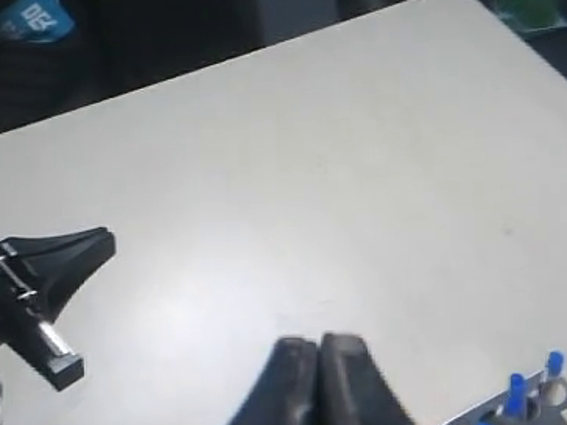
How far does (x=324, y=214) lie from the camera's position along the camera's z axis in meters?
0.813

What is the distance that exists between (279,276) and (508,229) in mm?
239

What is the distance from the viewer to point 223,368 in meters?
0.705

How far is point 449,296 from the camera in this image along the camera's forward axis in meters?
0.732

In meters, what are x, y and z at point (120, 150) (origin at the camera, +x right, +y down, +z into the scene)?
(-0.189, -0.073, 0.904)

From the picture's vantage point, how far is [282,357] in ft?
0.353

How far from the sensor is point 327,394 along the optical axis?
0.098 meters

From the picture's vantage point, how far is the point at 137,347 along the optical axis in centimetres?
72.7

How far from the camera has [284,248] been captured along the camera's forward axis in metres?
0.787

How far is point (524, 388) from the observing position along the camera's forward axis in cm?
54.2

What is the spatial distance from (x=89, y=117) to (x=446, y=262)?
469mm

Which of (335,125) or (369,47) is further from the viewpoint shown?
(369,47)

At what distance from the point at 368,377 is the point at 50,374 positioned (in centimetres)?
42.0

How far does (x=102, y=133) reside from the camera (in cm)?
92.7

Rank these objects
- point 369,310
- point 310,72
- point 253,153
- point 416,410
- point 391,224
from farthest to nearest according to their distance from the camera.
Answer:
point 310,72 > point 253,153 > point 391,224 > point 369,310 > point 416,410

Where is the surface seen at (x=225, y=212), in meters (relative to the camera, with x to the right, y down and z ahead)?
(-0.062, 0.000, 0.827)

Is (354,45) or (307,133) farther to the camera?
(354,45)

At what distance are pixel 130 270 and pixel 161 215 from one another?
0.244ft

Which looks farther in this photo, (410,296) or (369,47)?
(369,47)

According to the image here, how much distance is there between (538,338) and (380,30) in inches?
19.32

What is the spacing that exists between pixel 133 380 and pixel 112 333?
0.056 metres

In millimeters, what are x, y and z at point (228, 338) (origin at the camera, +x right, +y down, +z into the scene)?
(-51, 117, 724)

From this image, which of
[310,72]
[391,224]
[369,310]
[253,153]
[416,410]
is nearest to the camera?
[416,410]
